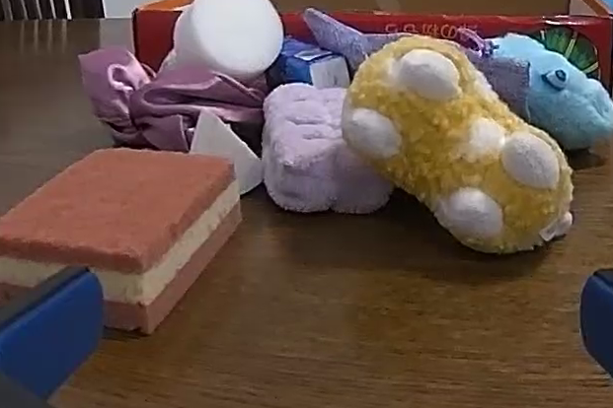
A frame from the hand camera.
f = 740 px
| nearest pick (the yellow plush paw at (x=457, y=145), the lilac towel at (x=314, y=150)) | yellow plush paw |
| true width of the yellow plush paw at (x=457, y=145) (meters) | 0.052 |
| the yellow plush paw at (x=457, y=145) real-world length (meters) | 0.106 |
| the blue plush at (x=571, y=96) depth value (meters) | 0.366 |
